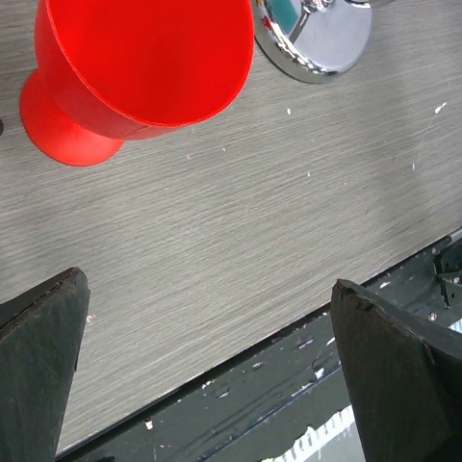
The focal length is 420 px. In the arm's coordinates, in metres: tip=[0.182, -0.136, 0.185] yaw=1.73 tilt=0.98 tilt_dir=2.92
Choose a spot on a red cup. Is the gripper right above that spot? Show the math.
Red cup: pixel (143, 62)
Spot straight below the gripper: (95, 258)
Offset right in the picture ≈ 0.001 m
Offset up in the picture ≈ 0.108 m
Picture right, in the arm's axes = (cos(yaw), sin(yaw)) = (cos(1.73), sin(1.73)) = (-0.159, 0.987)
Picture up, in the arm's axes = (-sin(yaw), cos(yaw)) = (-0.987, -0.159)
Move = offset right × picture right + offset up × picture up = 0.001 × (-0.159, 0.987) + 0.108 × (-0.987, -0.159) = (-0.107, -0.016) m
Goal = tip + move = (0.182, -0.136) + (-0.107, -0.016) = (0.075, -0.152) m
Length of the move = √((-0.107)² + (-0.016)²) = 0.108 m
Lined up (within 0.02 m)? 0.108 ≥ 0.02, so no
